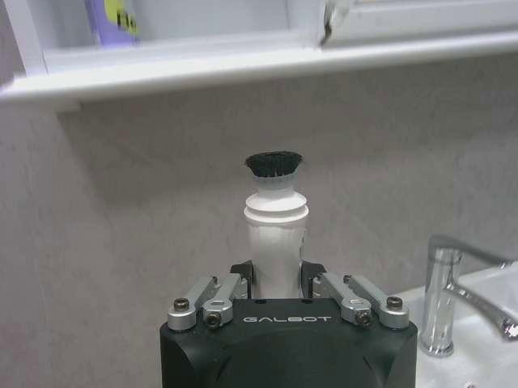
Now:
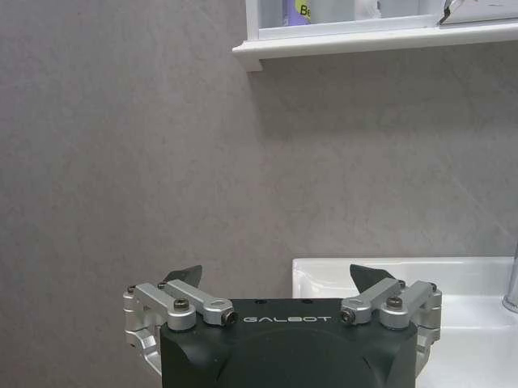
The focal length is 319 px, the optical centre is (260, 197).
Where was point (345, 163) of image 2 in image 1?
[226, 223]
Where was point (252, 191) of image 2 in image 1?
[102, 283]
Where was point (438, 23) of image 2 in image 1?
[319, 44]
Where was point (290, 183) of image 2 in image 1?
[156, 262]
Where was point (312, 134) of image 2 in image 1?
[175, 192]
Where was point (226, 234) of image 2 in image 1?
[74, 349]
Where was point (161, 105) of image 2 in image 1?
out of view
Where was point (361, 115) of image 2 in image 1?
[237, 159]
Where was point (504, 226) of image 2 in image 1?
[407, 259]
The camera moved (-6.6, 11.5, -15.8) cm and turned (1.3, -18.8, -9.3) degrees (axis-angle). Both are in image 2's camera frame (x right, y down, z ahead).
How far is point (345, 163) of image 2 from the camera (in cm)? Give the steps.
Same point in image 1: (226, 223)
Lens distortion: small
Without the rotation = (226, 223) rotated by (-1.3, 18.8, 9.3) degrees = (327, 234)
Shift in y = 234 - 163 = 71 px
Pixels from centre = 234 - 197 = 37 px
Depth = (focal length * move down - pixels from centre * move ahead) / shift = (319 * 11.5 - 37 * (-15.8)) / 71 = (3668.5 - (-584.6)) / 71 = 4253.1 / 71 = 59.9 cm
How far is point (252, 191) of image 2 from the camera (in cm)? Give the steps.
Same point in image 1: (102, 283)
Lens distortion: small
Without the rotation = (102, 283) rotated by (-1.3, 18.8, 9.3) degrees = (206, 265)
Shift in y = 265 - 191 = 74 px
Pixels from centre = 265 - 197 = 68 px
Depth = (focal length * move down - pixels from centre * move ahead) / shift = (319 * 11.5 - 68 * (-15.8)) / 74 = (3668.5 - (-1074.4)) / 74 = 4742.9 / 74 = 64.1 cm
